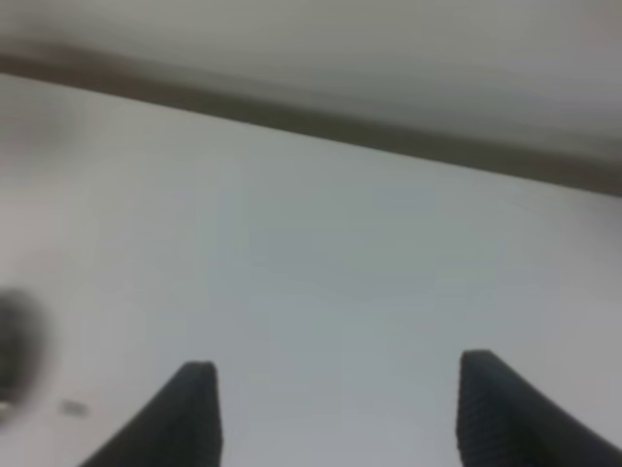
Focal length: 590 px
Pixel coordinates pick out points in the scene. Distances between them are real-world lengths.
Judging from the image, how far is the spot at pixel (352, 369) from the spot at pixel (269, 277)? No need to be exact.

3 inches

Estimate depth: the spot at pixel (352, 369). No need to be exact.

12 inches

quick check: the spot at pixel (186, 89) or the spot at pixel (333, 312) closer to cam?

the spot at pixel (333, 312)

